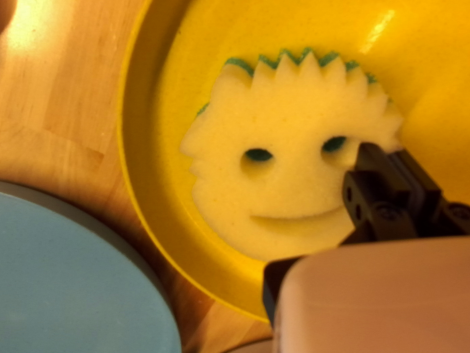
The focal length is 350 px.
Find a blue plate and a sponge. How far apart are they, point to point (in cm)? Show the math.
Blue plate: at (45, 287), depth ≈ 24.2 cm
Sponge: at (285, 123), depth ≈ 14.7 cm
Difference in the image plane ≈ 18.5 cm
Depth difference = 24.2 − 14.7 = 9.5 cm
Total distance = √(difference in the image plane² + depth difference²) = √(18.5² + 9.5²) = 20.8 cm
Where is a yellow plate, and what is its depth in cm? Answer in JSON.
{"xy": [459, 55], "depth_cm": 16.7}
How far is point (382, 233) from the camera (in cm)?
10.2
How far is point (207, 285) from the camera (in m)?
0.212
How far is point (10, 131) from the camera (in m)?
0.190
